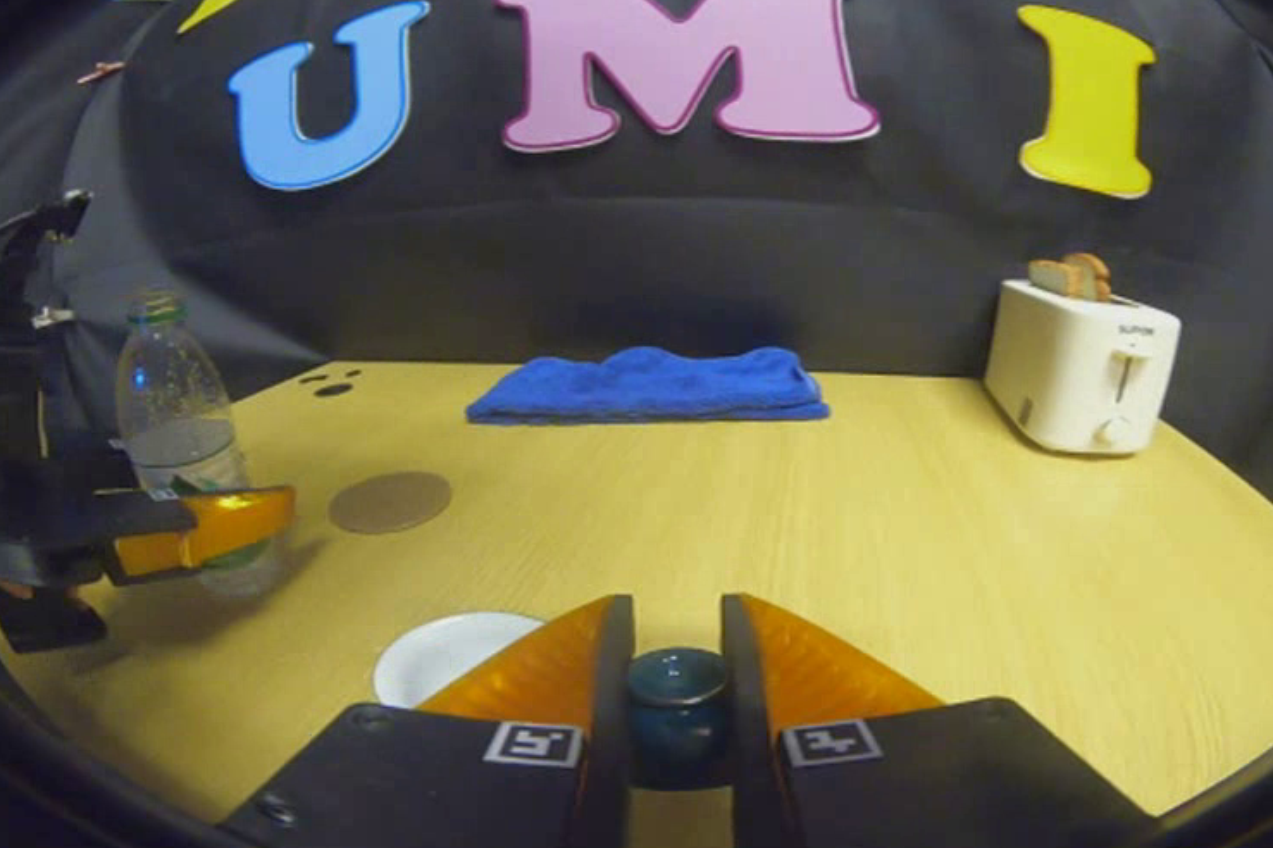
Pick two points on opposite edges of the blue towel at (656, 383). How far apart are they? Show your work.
Actual size ≈ 34.2 cm
Endpoints: (493, 386), (813, 382)
Size in the image = √((813 − 493)² + (386 − 382)²) = 320 px
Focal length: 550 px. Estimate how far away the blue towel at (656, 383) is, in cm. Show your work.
Depth = focal length × actual size / size in the image = 550 × 34.2 / 320 = 58.8 cm
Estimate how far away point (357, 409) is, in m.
0.581
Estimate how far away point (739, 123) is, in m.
0.486
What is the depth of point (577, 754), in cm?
6.4
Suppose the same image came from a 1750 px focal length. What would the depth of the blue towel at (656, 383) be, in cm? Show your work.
Depth = focal length × actual size / size in the image = 1750 × 34.2 / 320 = 187.0 cm
